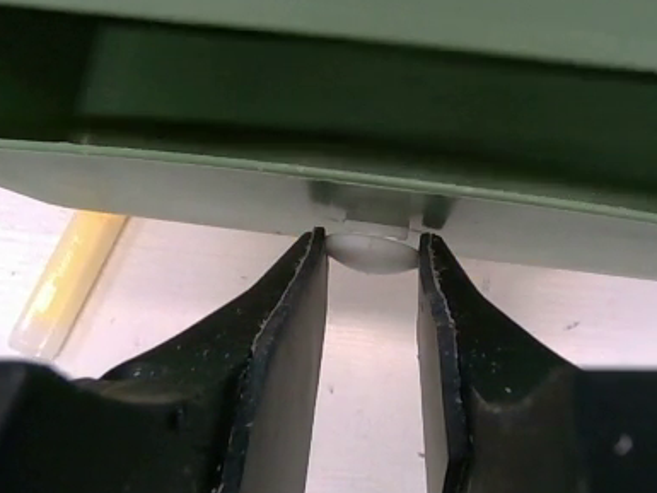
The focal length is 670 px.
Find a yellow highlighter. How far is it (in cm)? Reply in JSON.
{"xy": [57, 299], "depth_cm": 31.7}
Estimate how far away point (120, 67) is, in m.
0.192
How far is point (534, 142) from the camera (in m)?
0.184
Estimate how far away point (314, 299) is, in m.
0.116
